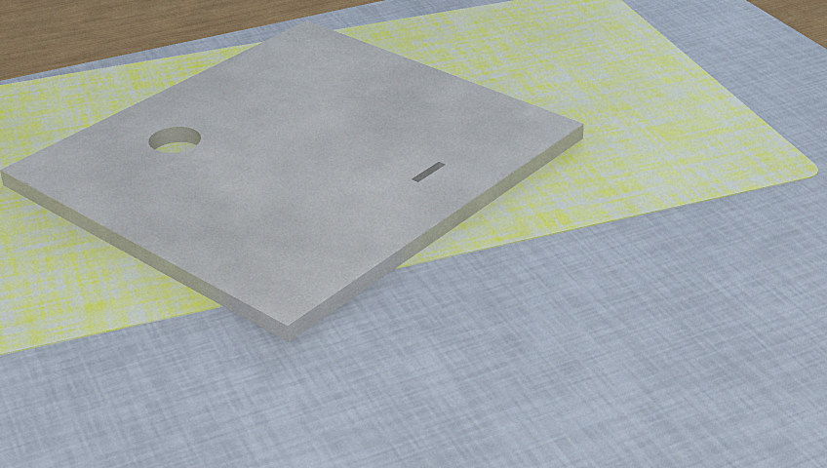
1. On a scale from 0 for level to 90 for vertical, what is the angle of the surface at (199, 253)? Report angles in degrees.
0°
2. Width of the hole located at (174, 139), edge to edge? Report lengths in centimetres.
2.6 cm
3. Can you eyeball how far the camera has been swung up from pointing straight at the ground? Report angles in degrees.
56°
